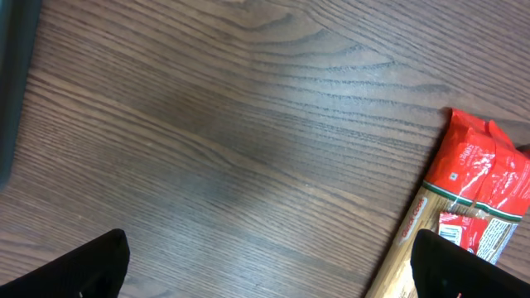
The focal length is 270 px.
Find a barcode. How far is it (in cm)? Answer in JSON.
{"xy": [451, 232], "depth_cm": 21.4}
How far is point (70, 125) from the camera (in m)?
0.235
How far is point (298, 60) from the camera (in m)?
0.222
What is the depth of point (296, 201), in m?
0.249
